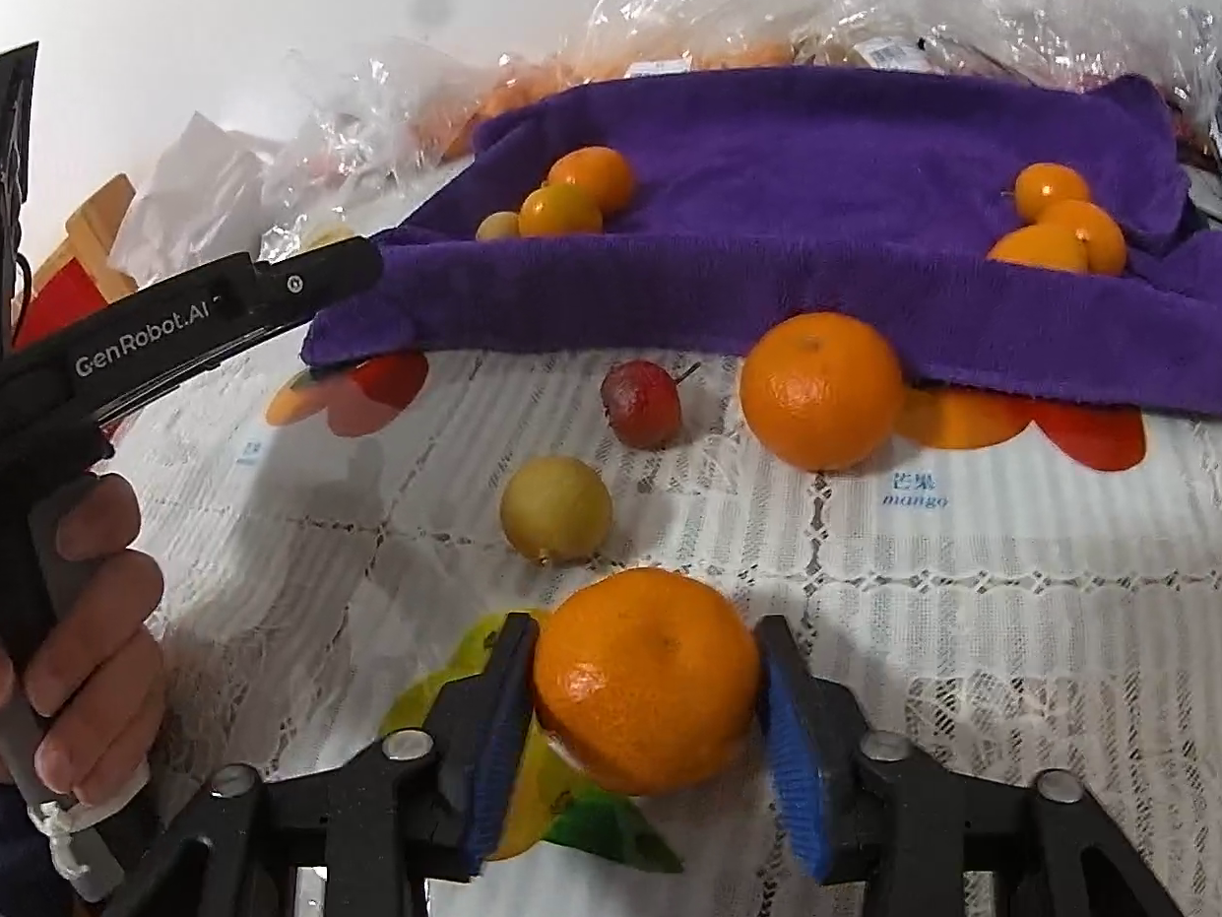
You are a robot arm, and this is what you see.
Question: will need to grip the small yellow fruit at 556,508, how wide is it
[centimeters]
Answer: ~2.8 centimeters

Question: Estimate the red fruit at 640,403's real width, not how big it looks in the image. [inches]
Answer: ~0.8 inches

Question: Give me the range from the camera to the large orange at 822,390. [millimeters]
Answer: ~134 millimeters

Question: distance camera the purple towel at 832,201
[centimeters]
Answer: ~23.0 centimeters

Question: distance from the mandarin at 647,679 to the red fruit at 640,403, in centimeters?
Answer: ~8.5 centimeters

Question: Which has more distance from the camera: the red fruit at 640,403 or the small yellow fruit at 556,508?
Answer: The red fruit

